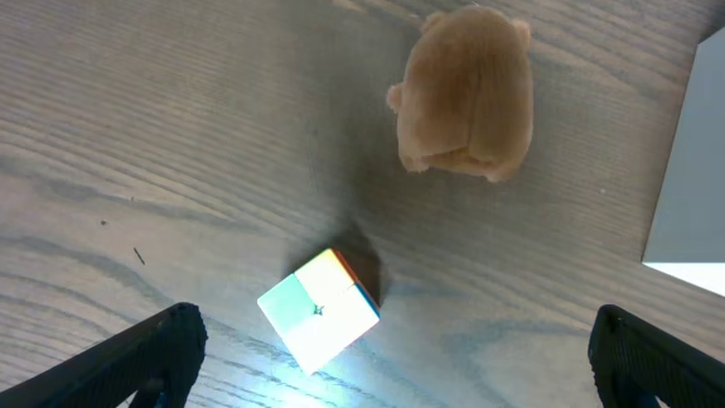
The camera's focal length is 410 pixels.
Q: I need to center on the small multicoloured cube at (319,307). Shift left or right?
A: Easy: left.
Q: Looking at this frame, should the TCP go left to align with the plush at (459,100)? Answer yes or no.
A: No.
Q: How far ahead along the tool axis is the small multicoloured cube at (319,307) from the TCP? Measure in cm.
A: Around 10.0 centimetres forward.
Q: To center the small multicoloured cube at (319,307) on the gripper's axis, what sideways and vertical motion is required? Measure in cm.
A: The gripper should go 3.9 centimetres left and 8.8 centimetres down.
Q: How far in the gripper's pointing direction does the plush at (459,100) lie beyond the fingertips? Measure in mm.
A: 153 millimetres along the approach axis.
